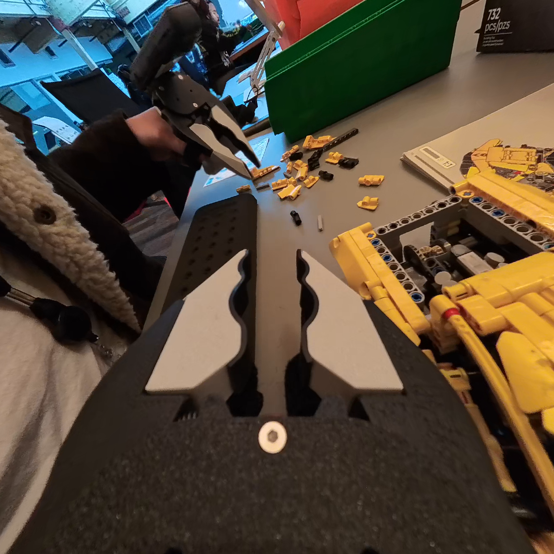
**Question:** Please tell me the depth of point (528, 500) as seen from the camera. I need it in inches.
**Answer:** Point (528, 500) sits about 2.9 inches away.

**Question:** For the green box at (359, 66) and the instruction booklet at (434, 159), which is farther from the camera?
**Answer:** The green box is the more distant one.

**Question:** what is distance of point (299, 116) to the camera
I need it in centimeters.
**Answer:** The depth is 39.4 centimeters.

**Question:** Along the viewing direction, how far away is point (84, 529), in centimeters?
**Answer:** Around 3.8 centimeters.

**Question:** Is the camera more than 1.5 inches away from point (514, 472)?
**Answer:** Yes

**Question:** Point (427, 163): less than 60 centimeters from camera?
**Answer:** Yes

